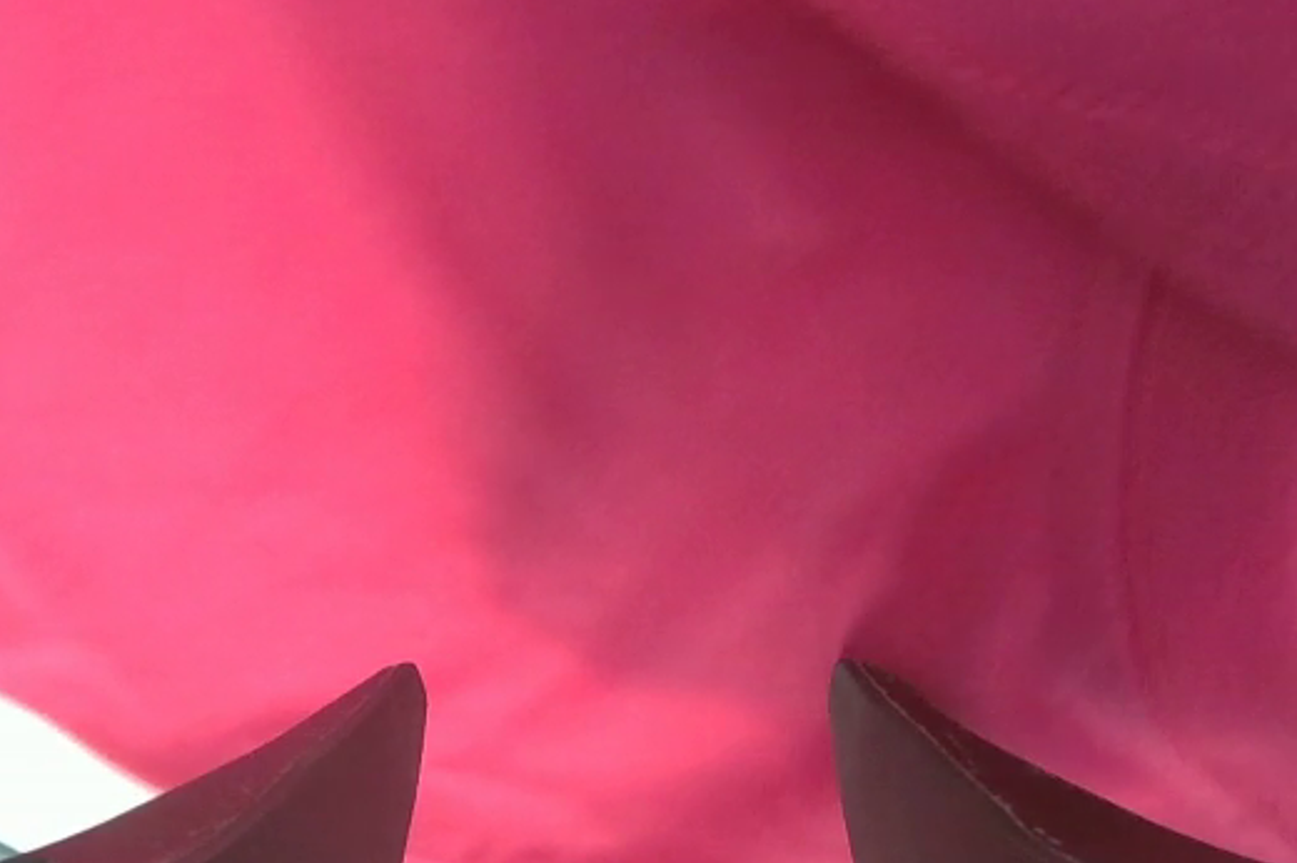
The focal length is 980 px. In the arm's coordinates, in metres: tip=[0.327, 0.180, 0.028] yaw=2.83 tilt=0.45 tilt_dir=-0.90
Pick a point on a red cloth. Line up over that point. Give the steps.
Red cloth: pixel (617, 350)
Going straight down, the gripper lands at: (657, 612)
Gap right in the image ≈ -0.007 m
Gap up in the image ≈ 0.045 m
Image right, in the arm's axes = (cos(yaw), sin(yaw)) = (cos(2.83), sin(2.83)) = (-0.952, 0.307)
Image up, in the arm's axes = (-sin(yaw), cos(yaw)) = (-0.307, -0.952)
Move = gap right × image right + gap up × image up = -0.007 × (-0.952, 0.307) + 0.045 × (-0.307, -0.952) = (-0.007, -0.045) m
New position = tip + move = (0.327, 0.180) + (-0.007, -0.045) = (0.320, 0.135) m
Length of the move = √((-0.007)² + (-0.045)²) = 0.046 m
Lined up to begin with (within 0.02 m)? 0.046 ≥ 0.02, so no
